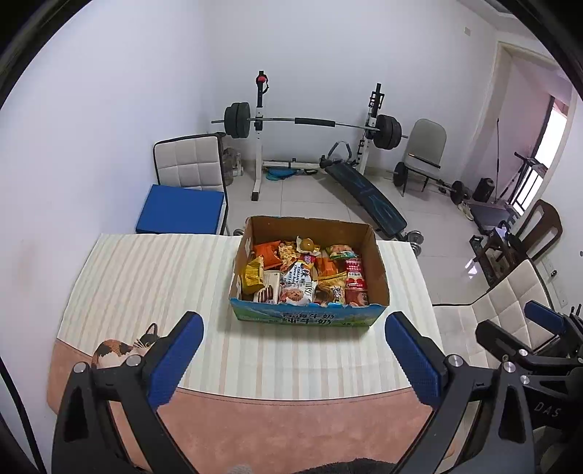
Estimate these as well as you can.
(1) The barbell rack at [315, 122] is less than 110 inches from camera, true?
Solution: Yes.
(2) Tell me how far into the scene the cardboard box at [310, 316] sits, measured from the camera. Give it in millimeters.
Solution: 449 millimeters.
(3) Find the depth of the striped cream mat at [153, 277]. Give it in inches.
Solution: 22.0 inches.
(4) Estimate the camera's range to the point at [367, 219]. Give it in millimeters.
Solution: 1834 millimeters.
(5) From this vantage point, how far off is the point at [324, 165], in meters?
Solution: 2.005 meters.
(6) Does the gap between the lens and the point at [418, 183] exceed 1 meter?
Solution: Yes.
